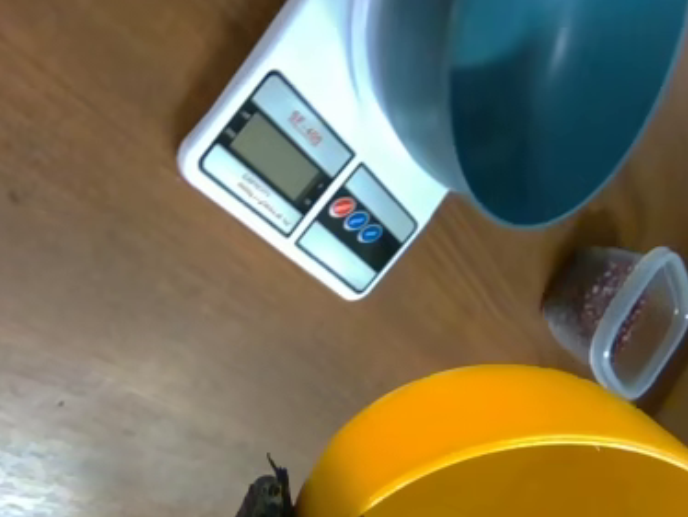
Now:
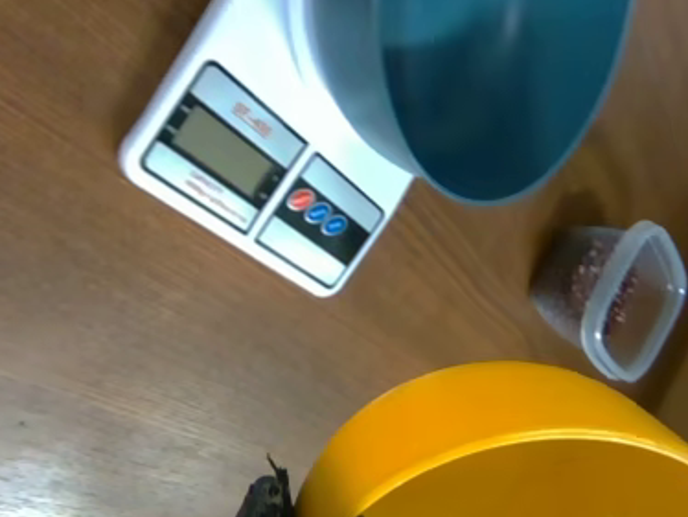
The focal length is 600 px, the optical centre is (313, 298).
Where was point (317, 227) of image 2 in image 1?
[354, 234]
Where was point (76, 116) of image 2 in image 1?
[141, 115]
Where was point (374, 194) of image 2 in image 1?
[410, 206]
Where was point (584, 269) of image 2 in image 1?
[597, 289]
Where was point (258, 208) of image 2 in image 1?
[302, 213]
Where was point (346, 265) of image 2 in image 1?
[377, 272]
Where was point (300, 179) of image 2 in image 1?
[344, 188]
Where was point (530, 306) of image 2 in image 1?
[542, 321]
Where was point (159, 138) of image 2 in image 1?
[217, 141]
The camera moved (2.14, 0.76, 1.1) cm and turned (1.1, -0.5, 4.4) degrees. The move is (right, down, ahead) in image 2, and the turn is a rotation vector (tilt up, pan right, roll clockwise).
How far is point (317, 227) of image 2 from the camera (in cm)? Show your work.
In image 1: (354, 234)
Lens distortion: small
With the camera's turn undone = (354, 234) rotated by (-1.1, 0.5, -4.4) degrees = (355, 242)
Parallax in x = 355 - 317 = 38 px
Pixels from centre = 355 - 313 = 42 px
Depth = (focal length × move right - pixels from centre × move ahead) / parallax = (600 × 2.14 - 42 × 1.1) / 38 = (1284 - 46.2) / 38 = 1237.8 / 38 = 32.6 cm
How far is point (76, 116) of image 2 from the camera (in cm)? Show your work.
In image 1: (141, 115)
Lens distortion: small
With the camera's turn undone = (141, 115) rotated by (-1.1, 0.5, -4.4) degrees = (135, 141)
Parallax in x = 135 - 76 = 59 px
Pixels from centre = 135 - 313 = -178 px
Depth = (focal length × move right - pixels from centre × move ahead) / parallax = (600 × 2.14 - (-178) × 1.1) / 59 = (1284 - (-195.8)) / 59 = 1479.8 / 59 = 25.1 cm
